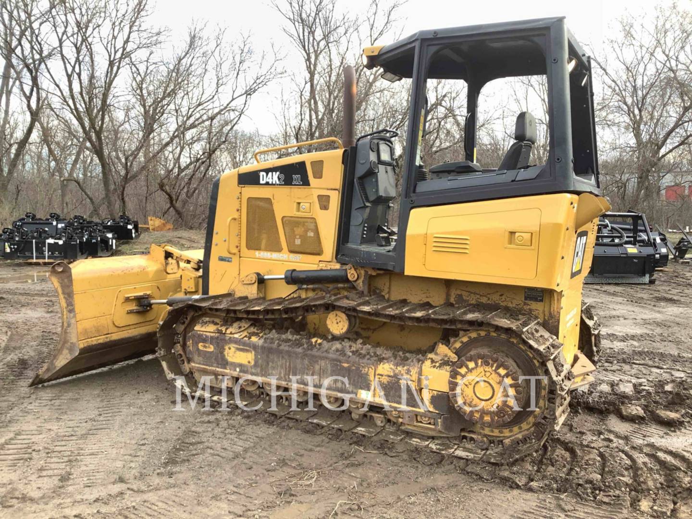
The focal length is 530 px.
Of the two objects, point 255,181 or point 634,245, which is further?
point 634,245

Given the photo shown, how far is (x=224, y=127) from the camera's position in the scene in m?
23.2

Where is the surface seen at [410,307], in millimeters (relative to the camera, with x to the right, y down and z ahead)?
(484, 361, 3932)

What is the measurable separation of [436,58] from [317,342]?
243cm

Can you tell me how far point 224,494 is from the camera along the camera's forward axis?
3.41 m

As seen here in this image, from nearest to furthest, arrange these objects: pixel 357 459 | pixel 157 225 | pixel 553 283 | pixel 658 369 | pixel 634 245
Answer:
pixel 553 283
pixel 357 459
pixel 658 369
pixel 634 245
pixel 157 225

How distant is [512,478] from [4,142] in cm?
3117

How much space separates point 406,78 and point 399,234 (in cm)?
158

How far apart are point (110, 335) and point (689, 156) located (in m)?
26.1

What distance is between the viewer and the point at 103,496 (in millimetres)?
3391

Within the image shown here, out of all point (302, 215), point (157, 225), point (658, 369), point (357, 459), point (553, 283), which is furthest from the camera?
point (157, 225)

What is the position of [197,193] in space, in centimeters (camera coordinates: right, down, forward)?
(-717, -316, 2534)

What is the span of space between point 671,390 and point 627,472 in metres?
2.12

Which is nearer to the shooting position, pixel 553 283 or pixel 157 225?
pixel 553 283

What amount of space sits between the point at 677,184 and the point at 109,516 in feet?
91.3

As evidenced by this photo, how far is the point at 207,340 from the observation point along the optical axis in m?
4.80

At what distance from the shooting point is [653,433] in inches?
168

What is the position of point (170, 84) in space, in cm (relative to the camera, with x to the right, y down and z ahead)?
(-767, -765, 2302)

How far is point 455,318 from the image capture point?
3.55 metres

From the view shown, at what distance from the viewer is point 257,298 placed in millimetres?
4930

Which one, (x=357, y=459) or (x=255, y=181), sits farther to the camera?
(x=255, y=181)

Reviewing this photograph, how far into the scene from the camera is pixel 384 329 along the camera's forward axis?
440 centimetres

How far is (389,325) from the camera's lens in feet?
14.4
